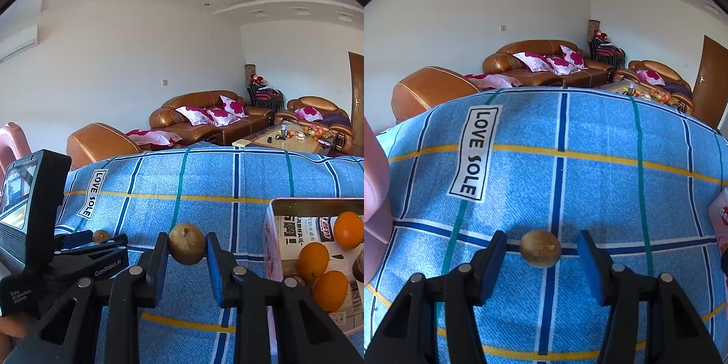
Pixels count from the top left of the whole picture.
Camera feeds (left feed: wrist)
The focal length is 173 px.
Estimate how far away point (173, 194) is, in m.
0.24
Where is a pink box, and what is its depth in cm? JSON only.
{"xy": [271, 238], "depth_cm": 13.6}
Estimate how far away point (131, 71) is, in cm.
183.5
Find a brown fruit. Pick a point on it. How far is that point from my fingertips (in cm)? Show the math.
Where the fingertips would meet: pixel (187, 240), depth ~ 12.9 cm
Brown fruit: pixel (187, 244), depth ~ 10.6 cm
Forward = object depth - fingertip depth = 10.6 - 12.9 = -2.3 cm
Right of the fingertips ~ 0.0 cm
Down from the fingertips ~ -0.4 cm
Total distance = sqrt(forward**2 + right**2 + down**2) = sqrt((-2.3)**2 + 0.0**2 + (-0.4)**2) = 2.3 cm
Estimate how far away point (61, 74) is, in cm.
126.1
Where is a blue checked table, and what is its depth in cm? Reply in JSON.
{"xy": [211, 182], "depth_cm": 23.4}
